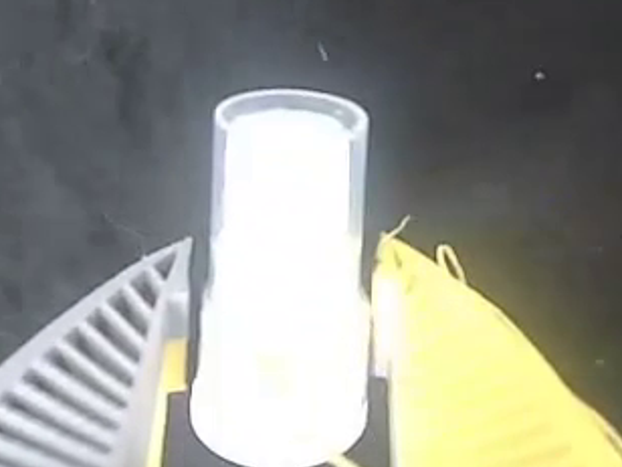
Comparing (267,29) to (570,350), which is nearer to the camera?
(267,29)

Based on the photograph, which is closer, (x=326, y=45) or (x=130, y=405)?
(x=130, y=405)

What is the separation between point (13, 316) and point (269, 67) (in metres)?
0.063

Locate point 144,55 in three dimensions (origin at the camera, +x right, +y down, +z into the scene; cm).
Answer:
(-2.5, -2.6, 13.5)

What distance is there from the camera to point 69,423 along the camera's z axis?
97 mm

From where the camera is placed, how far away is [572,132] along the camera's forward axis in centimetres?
14.5

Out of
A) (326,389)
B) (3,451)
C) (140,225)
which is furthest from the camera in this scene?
(140,225)

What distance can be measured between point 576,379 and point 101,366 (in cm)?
9.6

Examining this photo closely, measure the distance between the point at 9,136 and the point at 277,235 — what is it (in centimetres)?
5.2

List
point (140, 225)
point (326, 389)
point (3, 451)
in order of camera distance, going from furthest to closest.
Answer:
point (140, 225) > point (326, 389) > point (3, 451)

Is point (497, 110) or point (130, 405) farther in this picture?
point (497, 110)

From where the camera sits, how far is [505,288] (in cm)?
15.9

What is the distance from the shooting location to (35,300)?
0.157 m

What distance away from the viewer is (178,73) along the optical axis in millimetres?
137

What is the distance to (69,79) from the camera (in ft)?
0.450

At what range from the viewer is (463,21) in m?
0.134

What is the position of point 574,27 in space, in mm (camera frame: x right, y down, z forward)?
(40, -31, 136)

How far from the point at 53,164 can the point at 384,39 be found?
0.181 ft

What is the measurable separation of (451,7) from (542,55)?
16 mm

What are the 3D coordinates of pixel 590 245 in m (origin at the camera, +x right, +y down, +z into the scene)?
(0.047, 0.002, 0.156)

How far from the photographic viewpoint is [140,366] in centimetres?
10.7

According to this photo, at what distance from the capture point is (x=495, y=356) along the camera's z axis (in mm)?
110
